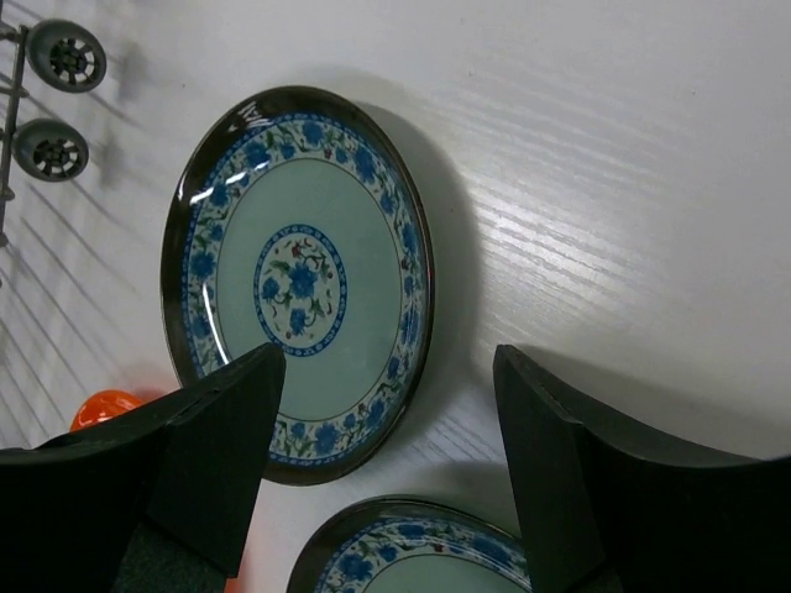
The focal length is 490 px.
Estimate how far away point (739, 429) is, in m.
0.12
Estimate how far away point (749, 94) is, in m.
0.11
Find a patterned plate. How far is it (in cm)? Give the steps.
Position in the image: (298, 246)
Edges: (297, 88), (297, 483)
Size in pixels = 483 - 88 = 395 px
Actual size ≈ 14.8 cm
Depth = focal length × actual size / size in pixels = 490 × 14.8 / 395 = 18.4 cm
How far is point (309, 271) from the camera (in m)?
0.19
